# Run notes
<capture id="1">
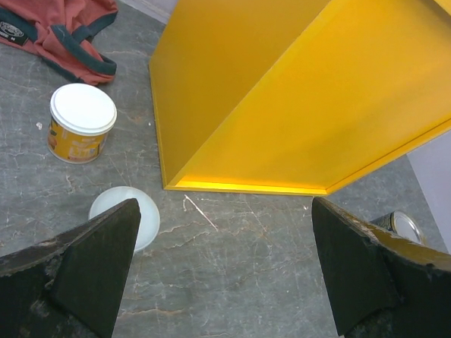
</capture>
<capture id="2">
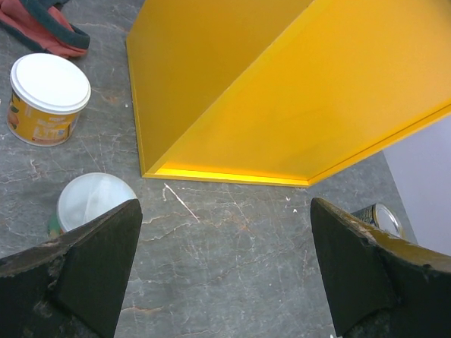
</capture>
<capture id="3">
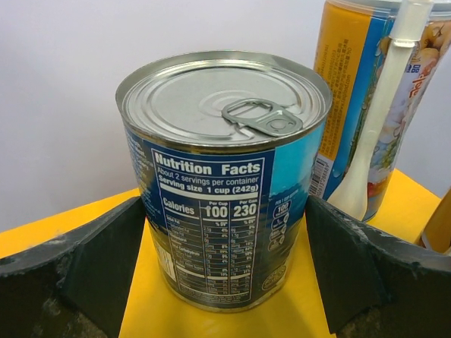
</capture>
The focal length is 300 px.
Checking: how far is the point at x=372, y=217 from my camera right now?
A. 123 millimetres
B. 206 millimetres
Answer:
B.
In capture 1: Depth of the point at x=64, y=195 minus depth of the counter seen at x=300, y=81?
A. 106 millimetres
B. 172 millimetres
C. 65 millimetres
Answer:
C.
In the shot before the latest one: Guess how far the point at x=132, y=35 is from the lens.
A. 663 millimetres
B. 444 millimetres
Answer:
B.
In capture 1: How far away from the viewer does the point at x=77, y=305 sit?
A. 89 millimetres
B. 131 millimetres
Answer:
A.
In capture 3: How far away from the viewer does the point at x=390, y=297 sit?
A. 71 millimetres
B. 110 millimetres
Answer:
A.
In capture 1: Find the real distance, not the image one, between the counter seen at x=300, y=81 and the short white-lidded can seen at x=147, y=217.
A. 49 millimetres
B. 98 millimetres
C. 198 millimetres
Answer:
C.
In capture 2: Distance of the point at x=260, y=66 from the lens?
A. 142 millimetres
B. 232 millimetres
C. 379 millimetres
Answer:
B.
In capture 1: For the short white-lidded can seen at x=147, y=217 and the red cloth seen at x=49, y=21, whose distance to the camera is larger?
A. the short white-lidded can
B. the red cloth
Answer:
B.
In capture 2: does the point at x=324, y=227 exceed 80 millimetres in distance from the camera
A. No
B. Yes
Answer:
B.
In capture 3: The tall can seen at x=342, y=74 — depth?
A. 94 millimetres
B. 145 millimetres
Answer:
B.
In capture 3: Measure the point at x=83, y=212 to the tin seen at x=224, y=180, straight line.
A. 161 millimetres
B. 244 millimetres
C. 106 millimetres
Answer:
A.
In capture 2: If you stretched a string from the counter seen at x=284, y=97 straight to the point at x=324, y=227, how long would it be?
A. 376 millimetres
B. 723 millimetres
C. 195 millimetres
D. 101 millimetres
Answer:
C.
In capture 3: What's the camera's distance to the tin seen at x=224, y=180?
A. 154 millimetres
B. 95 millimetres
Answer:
B.
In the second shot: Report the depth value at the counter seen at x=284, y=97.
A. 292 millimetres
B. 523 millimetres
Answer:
A.
